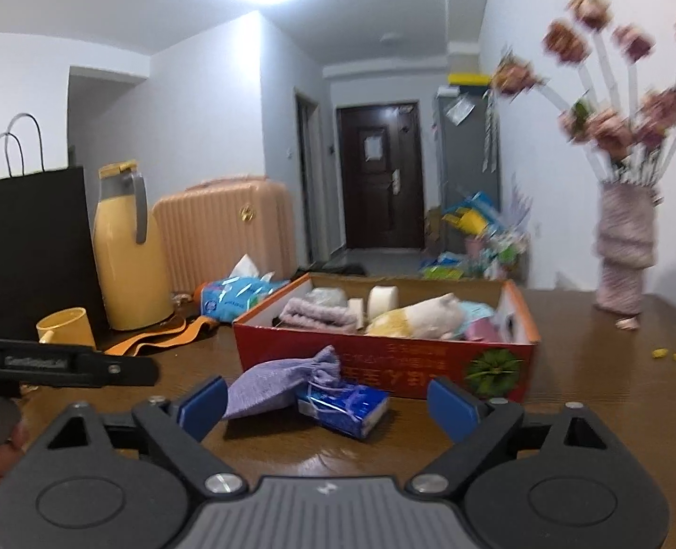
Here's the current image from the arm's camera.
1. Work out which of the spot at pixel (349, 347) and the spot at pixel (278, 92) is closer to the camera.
spot at pixel (349, 347)
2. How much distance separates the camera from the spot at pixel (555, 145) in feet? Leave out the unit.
4.3
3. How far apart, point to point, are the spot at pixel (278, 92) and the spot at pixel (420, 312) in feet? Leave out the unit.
10.8
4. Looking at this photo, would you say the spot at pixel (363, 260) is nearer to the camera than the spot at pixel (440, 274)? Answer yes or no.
No.
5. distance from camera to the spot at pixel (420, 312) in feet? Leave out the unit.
1.3
